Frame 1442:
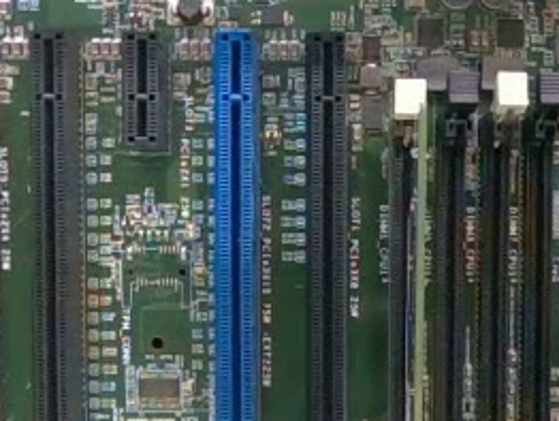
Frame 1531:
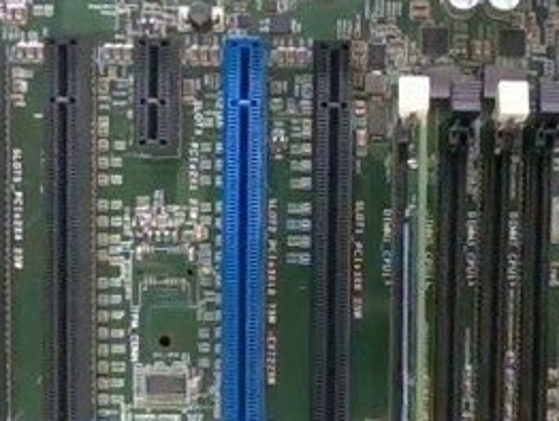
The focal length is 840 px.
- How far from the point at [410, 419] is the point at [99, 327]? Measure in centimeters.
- around 7.8 cm
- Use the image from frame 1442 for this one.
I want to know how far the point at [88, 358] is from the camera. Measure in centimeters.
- around 20.0 cm
